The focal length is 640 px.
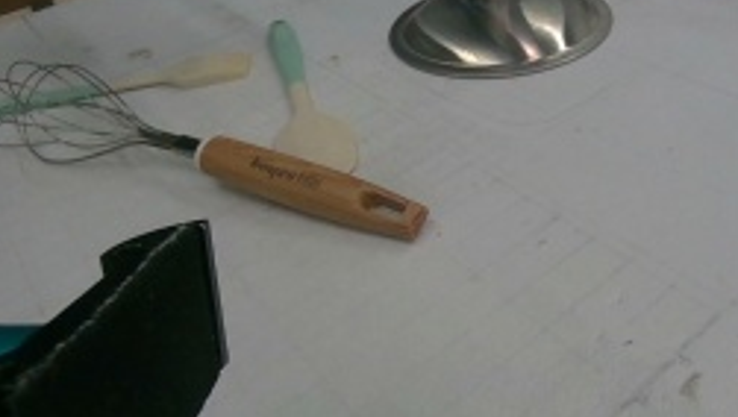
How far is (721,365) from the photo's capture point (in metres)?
0.195

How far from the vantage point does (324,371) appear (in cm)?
23.0

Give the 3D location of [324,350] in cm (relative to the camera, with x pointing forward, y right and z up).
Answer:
(23.8, -1.5, -5.2)

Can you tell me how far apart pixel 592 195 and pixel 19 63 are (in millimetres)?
443

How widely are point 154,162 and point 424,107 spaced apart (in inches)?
5.90

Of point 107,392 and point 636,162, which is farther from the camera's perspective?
point 636,162

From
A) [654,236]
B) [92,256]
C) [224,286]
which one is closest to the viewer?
[654,236]

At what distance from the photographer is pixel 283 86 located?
40.7 centimetres

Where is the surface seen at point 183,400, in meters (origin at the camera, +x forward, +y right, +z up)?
(0.083, -0.023, -0.024)

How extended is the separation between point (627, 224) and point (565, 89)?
115 mm

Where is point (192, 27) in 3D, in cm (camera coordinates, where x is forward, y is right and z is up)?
(51.0, -13.2, 13.8)

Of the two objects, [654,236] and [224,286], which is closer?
[654,236]

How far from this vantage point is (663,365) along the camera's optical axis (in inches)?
7.88

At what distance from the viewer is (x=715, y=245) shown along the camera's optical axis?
0.769 feet

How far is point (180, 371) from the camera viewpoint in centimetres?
8.3

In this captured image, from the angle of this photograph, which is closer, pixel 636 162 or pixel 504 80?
pixel 636 162

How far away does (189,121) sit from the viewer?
39.6 centimetres

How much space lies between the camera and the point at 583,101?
331 mm

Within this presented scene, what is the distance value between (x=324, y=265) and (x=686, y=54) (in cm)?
24.2

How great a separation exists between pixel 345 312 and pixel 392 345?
26 mm

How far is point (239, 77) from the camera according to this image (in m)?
0.427

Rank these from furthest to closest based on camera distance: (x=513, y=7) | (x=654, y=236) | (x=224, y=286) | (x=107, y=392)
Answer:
(x=513, y=7) > (x=224, y=286) > (x=654, y=236) > (x=107, y=392)
